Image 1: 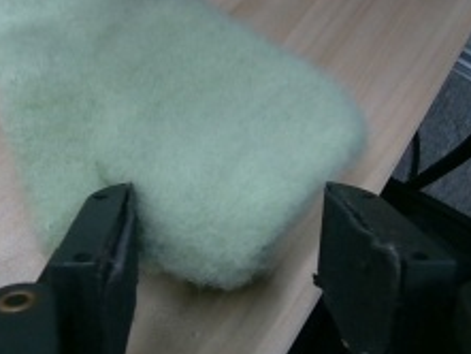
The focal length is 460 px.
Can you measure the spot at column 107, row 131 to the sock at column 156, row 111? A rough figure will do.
The distance separating the spot at column 107, row 131 and the sock at column 156, row 111 is roughly 1 centimetre.
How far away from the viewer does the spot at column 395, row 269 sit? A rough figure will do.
From where the picture was taken, the spot at column 395, row 269 is about 7 centimetres away.
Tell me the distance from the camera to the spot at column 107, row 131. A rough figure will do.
The spot at column 107, row 131 has a depth from the camera of 10 centimetres.
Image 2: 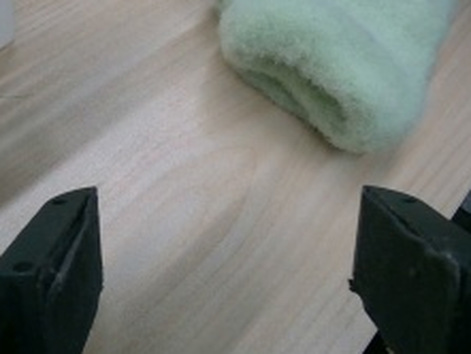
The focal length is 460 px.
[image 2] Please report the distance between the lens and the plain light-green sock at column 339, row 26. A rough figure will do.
The plain light-green sock at column 339, row 26 sits 14 centimetres from the camera.
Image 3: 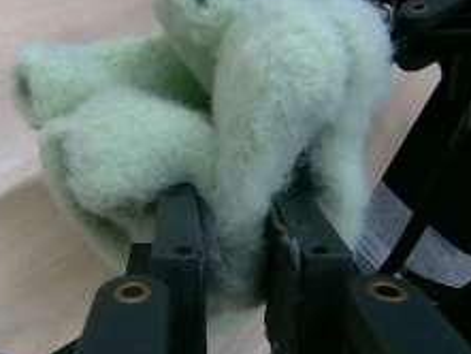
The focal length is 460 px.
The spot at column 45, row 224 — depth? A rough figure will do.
The distance from the camera to the spot at column 45, row 224 comes out to 14 centimetres.
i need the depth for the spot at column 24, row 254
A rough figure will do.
The distance from the camera to the spot at column 24, row 254 is 13 centimetres.
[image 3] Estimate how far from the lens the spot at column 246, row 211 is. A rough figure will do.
The depth at the spot at column 246, row 211 is 9 centimetres.
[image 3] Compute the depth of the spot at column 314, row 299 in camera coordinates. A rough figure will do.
From where the picture was taken, the spot at column 314, row 299 is about 7 centimetres away.
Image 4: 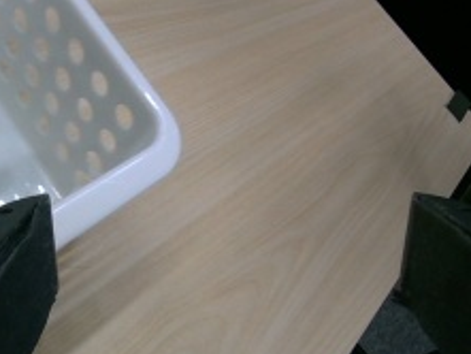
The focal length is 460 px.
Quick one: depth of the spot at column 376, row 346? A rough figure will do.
In camera coordinates, the spot at column 376, row 346 has a depth of 103 centimetres.
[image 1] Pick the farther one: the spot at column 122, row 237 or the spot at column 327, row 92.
Between the spot at column 327, row 92 and the spot at column 122, row 237, the one that lies farther from the camera is the spot at column 327, row 92.
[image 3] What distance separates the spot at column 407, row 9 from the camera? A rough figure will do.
The depth at the spot at column 407, row 9 is 14 centimetres.
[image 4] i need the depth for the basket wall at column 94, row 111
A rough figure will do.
From the lens, the basket wall at column 94, row 111 is about 17 centimetres away.
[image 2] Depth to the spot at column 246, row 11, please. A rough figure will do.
The z-distance from the camera to the spot at column 246, row 11 is 15 centimetres.
